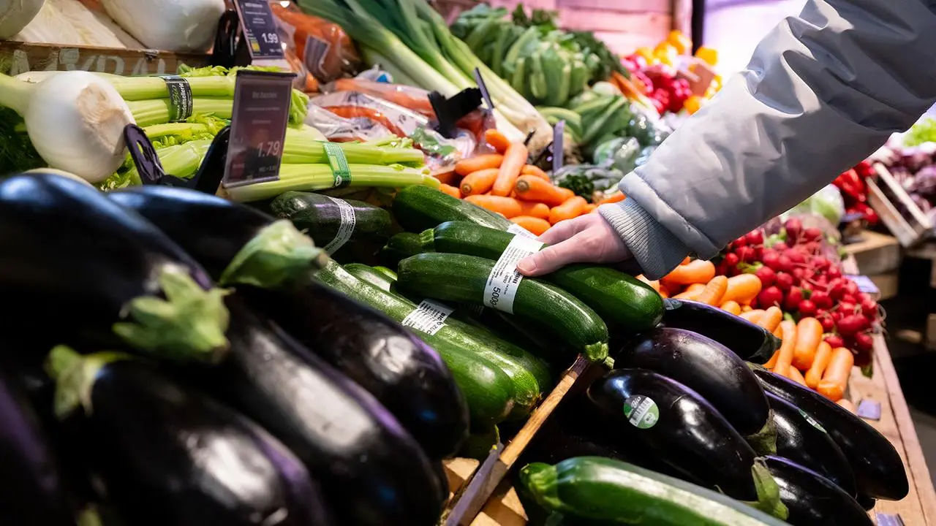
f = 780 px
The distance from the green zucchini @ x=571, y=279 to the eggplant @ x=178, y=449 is 425 millimeters.
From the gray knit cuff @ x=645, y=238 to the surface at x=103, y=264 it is 509 millimeters.
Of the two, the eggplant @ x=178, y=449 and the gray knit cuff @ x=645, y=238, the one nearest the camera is the eggplant.
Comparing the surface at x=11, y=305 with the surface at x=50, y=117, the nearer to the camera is the surface at x=11, y=305.
